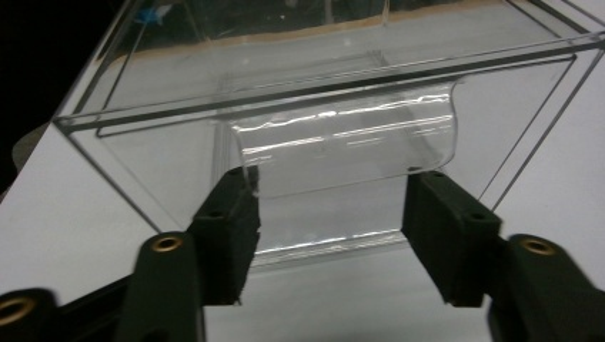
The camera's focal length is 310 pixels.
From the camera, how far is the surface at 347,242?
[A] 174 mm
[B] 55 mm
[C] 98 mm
[A]

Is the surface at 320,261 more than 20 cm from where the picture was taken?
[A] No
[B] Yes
[A]

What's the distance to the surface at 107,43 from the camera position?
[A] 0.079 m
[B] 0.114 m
[B]

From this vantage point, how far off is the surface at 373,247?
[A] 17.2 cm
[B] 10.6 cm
[A]

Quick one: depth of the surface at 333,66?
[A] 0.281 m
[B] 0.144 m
[A]

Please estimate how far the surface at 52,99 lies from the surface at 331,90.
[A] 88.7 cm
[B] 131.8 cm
[B]

